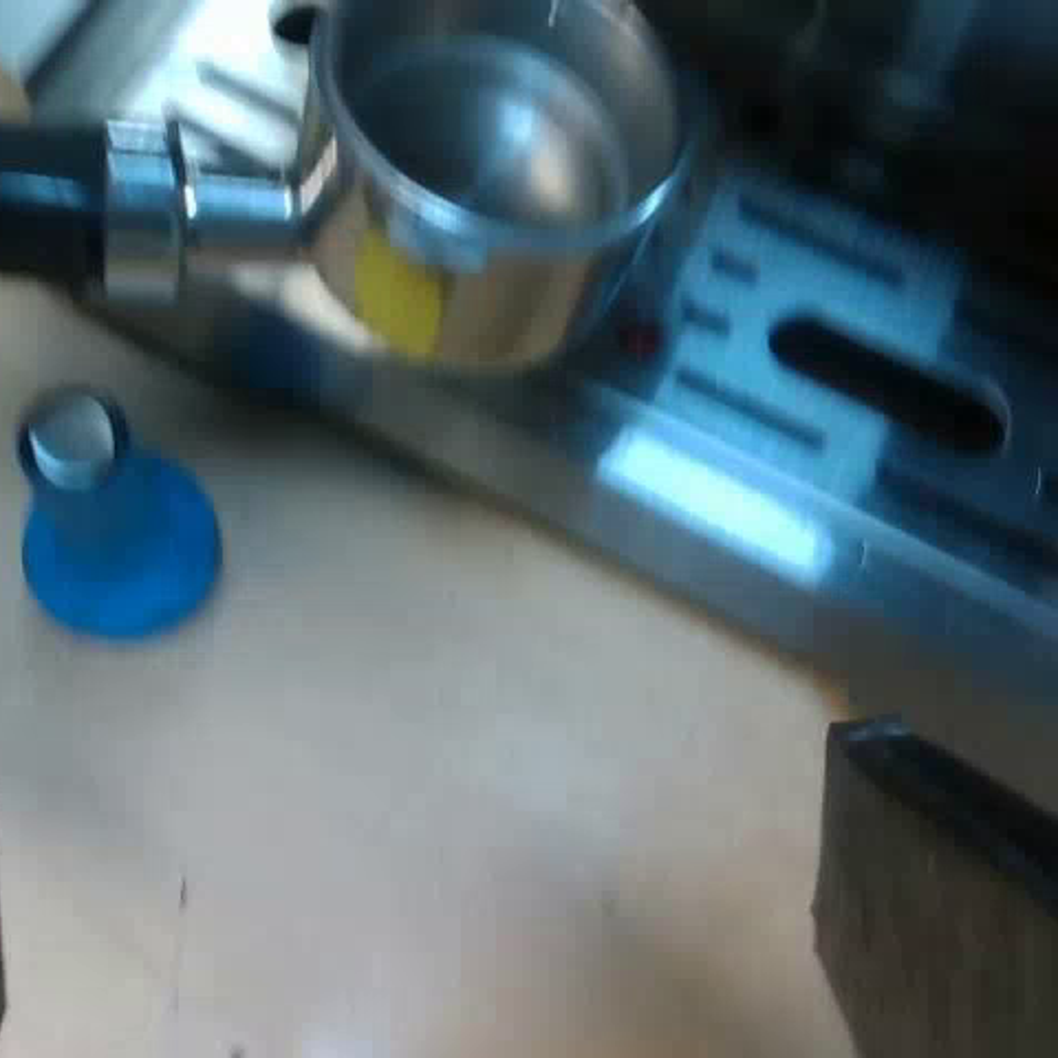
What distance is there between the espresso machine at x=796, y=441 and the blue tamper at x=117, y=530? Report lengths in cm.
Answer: 16 centimeters
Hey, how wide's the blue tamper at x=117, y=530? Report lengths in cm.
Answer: 5 centimeters
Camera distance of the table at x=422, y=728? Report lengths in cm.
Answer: 34 centimeters
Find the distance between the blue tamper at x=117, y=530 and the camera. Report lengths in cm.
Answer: 31 centimeters
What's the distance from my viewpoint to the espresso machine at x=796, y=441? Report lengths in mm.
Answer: 305 millimeters
